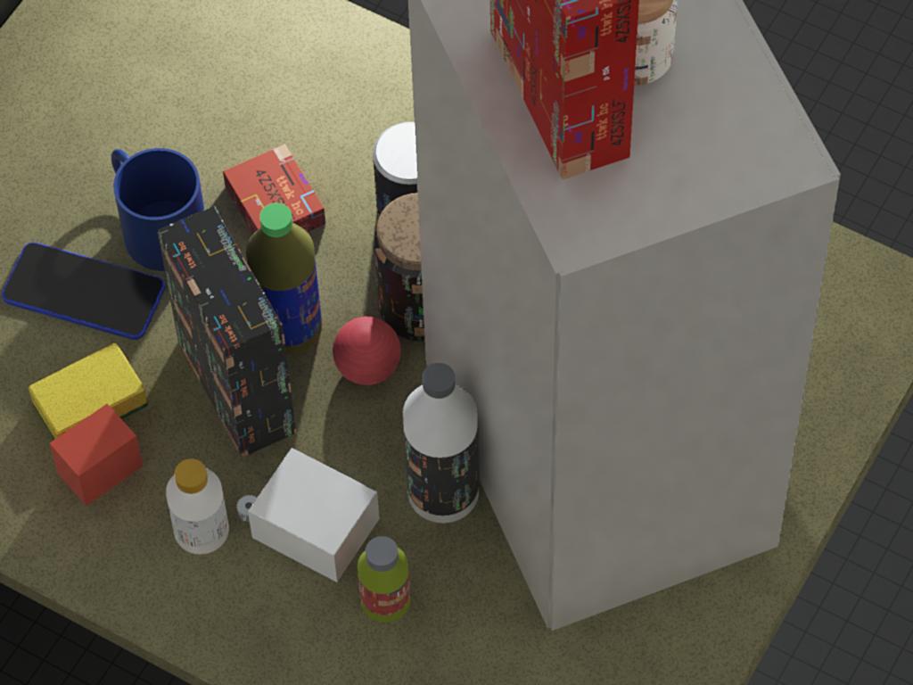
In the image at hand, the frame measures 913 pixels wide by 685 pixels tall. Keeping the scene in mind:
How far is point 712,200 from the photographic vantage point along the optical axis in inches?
90.91

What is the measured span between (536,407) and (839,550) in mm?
1297

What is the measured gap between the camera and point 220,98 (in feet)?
10.280

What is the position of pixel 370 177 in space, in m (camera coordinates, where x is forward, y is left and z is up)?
(3.080, 0.088, 0.170)

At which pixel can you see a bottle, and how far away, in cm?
(383,580), 275.5 cm

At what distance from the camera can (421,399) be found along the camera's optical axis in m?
2.728

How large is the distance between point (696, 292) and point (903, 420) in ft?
4.920

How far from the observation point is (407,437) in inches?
109.04

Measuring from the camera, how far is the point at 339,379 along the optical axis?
9.703 feet

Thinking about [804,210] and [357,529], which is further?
[357,529]

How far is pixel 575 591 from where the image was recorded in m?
2.762

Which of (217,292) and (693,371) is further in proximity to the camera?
(217,292)

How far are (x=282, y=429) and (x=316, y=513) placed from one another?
0.123 metres

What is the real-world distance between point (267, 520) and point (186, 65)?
1.907 feet

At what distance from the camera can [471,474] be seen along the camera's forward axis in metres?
2.819

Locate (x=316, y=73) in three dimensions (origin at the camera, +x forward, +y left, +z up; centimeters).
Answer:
(314.8, 14.7, 28.2)

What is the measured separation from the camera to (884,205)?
3.992m

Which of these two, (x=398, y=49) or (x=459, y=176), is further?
(x=398, y=49)
